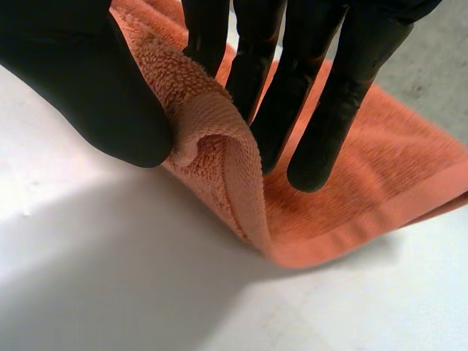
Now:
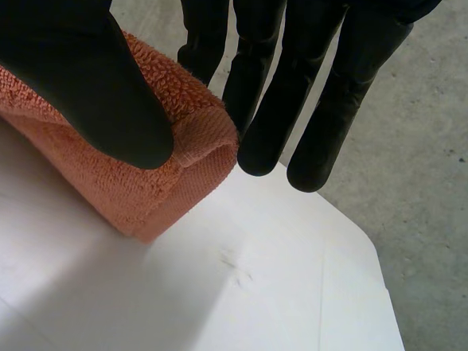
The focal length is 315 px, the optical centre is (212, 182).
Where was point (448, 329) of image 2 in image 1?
out of view
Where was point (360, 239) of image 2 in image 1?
out of view
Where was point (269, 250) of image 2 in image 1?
out of view
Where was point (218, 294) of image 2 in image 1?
out of view
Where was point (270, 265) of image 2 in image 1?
out of view
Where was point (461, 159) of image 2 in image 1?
out of view
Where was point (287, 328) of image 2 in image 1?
out of view
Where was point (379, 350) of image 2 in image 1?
out of view
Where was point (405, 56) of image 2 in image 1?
out of view
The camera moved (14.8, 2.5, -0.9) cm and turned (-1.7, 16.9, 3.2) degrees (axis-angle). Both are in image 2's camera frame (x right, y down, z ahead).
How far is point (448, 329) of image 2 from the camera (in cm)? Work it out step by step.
Match in image 1: out of view, so can't triangulate
Estimated depth ~ 65.0 cm
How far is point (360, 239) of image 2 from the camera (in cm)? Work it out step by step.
Match in image 1: out of view, so can't triangulate
Estimated depth ~ 58.4 cm
